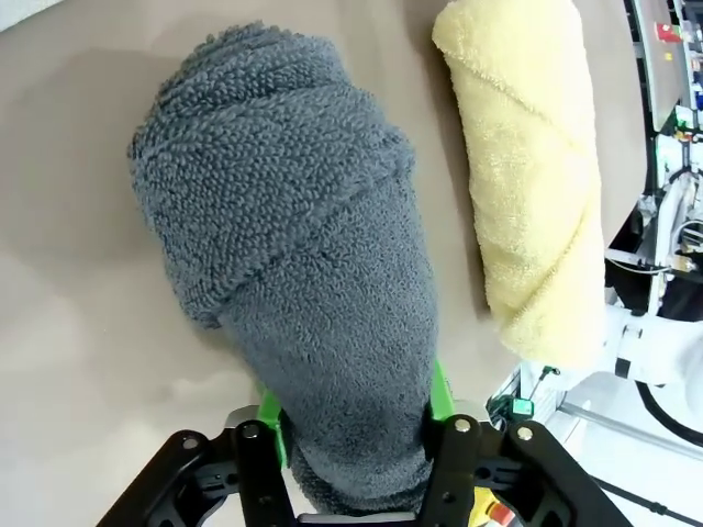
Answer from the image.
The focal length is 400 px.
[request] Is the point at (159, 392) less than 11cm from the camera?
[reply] No.
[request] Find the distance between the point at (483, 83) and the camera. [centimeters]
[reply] ~16.9cm.
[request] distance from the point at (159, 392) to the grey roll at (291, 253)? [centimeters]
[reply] ~9.7cm.
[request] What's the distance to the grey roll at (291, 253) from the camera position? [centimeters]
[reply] ~9.1cm.
